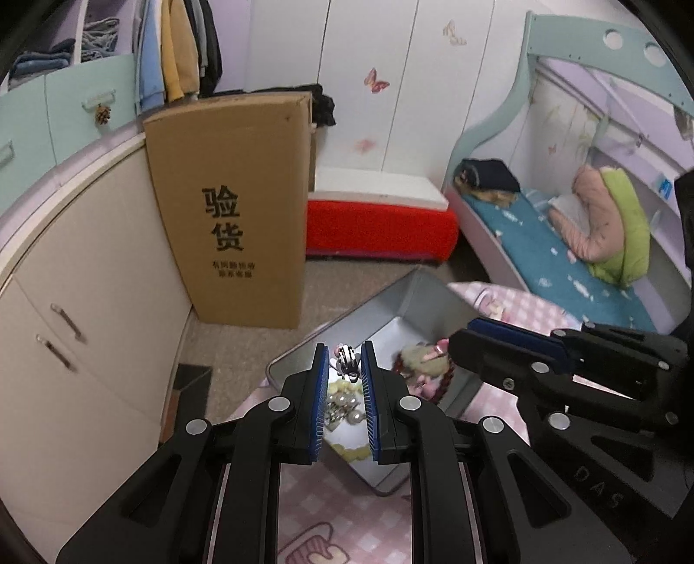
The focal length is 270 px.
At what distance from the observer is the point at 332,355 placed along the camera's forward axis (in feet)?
0.627

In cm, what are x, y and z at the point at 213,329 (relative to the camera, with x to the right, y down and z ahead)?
(-54.0, 16.5, 102.1)

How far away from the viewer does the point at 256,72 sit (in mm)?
889

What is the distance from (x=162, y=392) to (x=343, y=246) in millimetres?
992

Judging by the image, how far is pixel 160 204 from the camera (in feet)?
2.082

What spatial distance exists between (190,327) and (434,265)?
4.194ft

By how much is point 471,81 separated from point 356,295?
1291 mm

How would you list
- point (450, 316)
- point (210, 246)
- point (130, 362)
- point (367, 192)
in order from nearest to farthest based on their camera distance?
1. point (450, 316)
2. point (130, 362)
3. point (210, 246)
4. point (367, 192)

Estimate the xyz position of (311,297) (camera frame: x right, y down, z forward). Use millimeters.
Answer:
(-138, 38, 1197)

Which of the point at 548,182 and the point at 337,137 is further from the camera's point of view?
the point at 548,182

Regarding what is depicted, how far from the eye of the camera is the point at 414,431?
6.8 centimetres

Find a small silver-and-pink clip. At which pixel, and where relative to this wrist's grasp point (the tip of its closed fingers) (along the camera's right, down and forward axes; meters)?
[346, 362], offset (0.002, 0.001, -0.002)

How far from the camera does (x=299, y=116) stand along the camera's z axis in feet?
1.716

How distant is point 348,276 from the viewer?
4.299 ft

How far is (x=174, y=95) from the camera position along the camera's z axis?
0.528 metres

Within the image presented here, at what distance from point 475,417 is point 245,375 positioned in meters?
0.891

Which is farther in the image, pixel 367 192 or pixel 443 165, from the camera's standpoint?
pixel 443 165

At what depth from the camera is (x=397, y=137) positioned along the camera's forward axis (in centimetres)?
121.7
